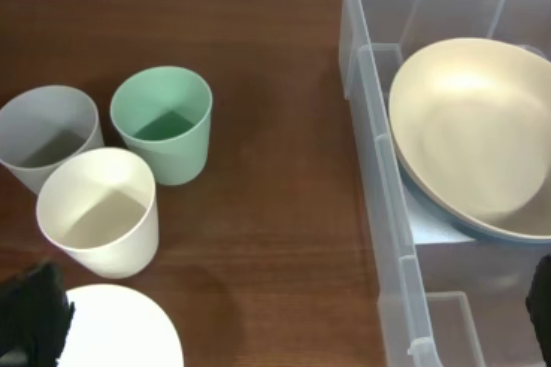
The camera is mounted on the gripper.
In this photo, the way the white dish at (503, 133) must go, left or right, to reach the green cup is left.
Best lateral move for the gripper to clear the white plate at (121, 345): right.
